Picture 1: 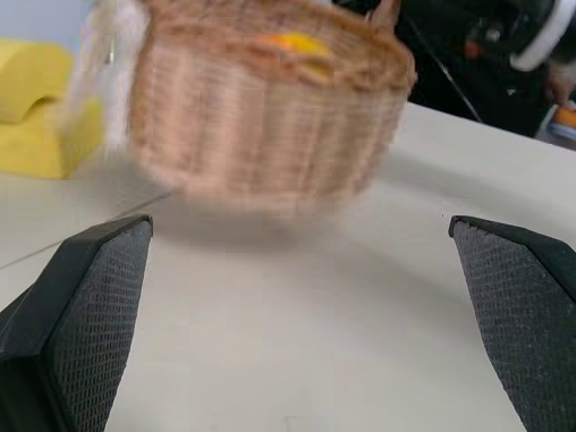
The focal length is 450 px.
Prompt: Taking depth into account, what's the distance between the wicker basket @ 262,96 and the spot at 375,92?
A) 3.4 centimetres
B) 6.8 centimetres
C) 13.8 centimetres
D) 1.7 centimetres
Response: B) 6.8 centimetres

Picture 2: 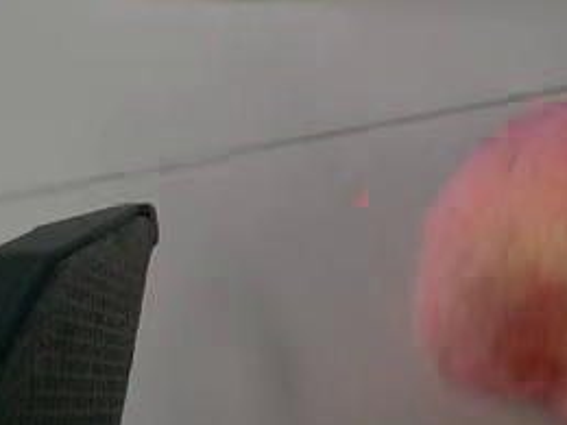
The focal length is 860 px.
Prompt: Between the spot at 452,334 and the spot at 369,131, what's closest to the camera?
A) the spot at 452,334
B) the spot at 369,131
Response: A) the spot at 452,334

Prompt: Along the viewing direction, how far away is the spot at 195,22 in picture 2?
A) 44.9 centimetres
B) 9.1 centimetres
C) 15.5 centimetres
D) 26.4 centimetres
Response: D) 26.4 centimetres

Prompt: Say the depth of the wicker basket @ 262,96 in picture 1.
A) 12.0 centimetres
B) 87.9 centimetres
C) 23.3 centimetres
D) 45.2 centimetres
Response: C) 23.3 centimetres

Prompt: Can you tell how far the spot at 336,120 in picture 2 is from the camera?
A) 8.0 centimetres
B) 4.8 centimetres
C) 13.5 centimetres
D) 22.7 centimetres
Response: D) 22.7 centimetres

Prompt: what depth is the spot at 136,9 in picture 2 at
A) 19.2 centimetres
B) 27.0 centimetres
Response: B) 27.0 centimetres

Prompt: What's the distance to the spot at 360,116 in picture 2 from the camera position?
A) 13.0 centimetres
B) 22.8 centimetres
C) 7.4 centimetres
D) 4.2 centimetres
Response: B) 22.8 centimetres

